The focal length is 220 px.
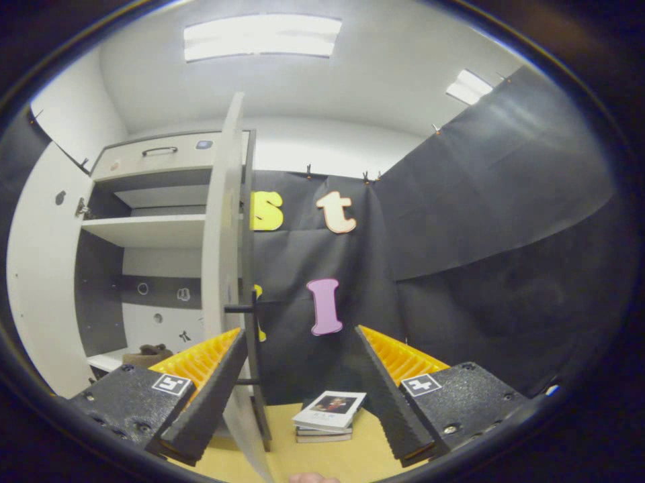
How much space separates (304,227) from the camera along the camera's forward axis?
106.1 cm

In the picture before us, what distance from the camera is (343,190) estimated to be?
122.0cm

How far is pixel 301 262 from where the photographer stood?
0.966m

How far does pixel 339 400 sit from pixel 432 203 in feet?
3.339

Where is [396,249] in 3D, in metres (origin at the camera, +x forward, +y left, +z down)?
(1.089, -0.393, 0.044)

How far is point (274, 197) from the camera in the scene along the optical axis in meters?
1.089

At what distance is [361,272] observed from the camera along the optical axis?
1053 millimetres

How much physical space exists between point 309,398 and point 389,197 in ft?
4.206

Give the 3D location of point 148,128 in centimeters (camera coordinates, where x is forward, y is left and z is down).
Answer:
(121.6, 156.4, -123.6)

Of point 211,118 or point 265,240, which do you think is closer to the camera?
point 265,240

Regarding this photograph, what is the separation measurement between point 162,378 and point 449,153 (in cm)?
117.6

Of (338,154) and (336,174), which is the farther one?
(338,154)

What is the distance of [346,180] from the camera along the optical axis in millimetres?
1274

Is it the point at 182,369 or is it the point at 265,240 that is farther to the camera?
the point at 265,240

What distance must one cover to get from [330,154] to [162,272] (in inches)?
55.62

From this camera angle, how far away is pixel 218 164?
19.8cm

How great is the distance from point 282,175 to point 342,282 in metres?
0.749

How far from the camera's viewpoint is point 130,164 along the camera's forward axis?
16.19 inches

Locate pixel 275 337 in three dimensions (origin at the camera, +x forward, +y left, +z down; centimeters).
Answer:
(81.7, 19.2, 46.6)

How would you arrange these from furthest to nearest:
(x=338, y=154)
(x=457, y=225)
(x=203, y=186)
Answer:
1. (x=338, y=154)
2. (x=457, y=225)
3. (x=203, y=186)

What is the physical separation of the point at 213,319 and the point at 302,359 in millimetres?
856

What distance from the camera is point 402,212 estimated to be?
3.552 ft

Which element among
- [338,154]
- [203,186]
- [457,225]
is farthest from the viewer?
[338,154]
